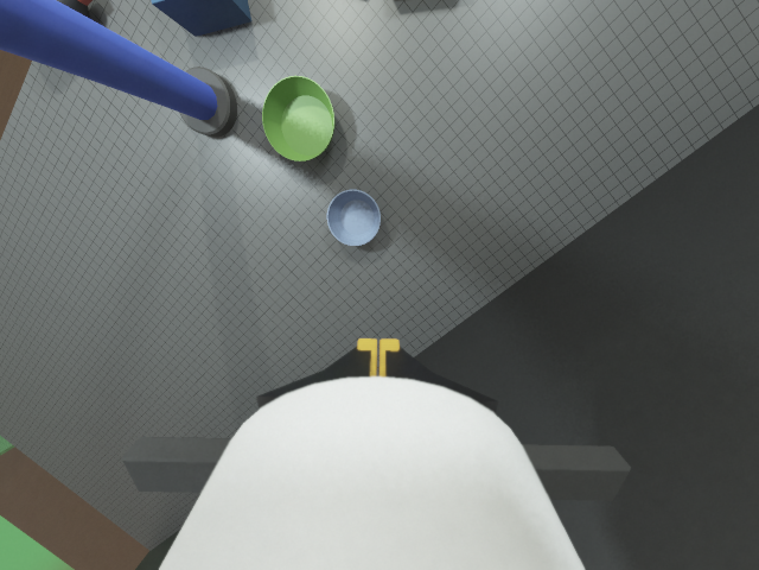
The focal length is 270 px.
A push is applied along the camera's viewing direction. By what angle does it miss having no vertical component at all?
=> 72 degrees
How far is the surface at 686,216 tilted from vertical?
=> 0 degrees
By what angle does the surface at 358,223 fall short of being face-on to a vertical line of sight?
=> 0 degrees
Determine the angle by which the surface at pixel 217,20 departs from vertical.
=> 0 degrees
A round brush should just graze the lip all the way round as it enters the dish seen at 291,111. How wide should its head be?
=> 105 millimeters
